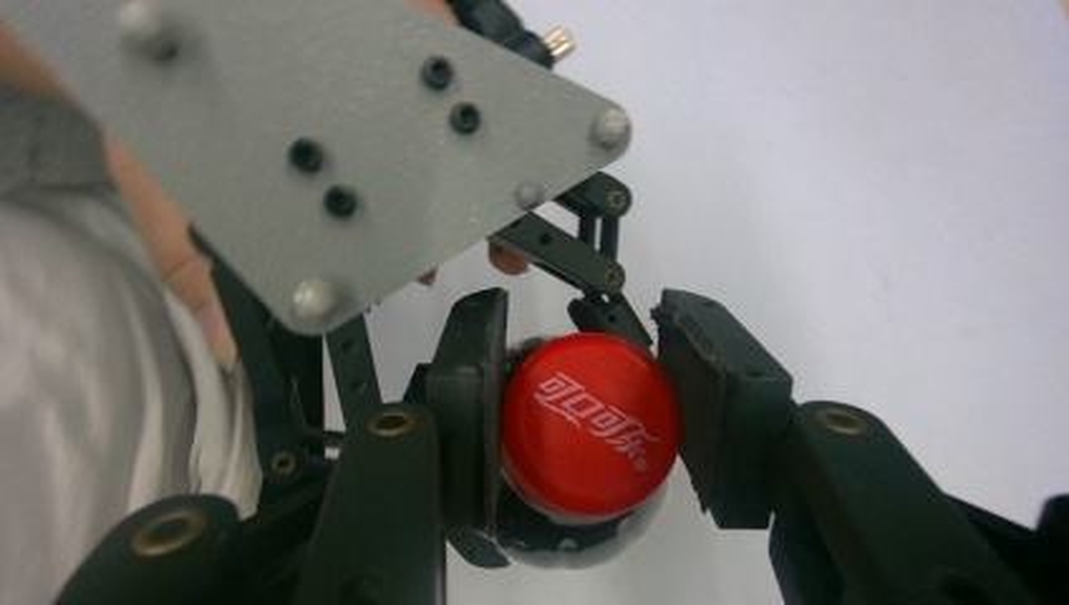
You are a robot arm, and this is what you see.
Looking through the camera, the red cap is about 0.104 metres away.
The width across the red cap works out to 0.035 metres.
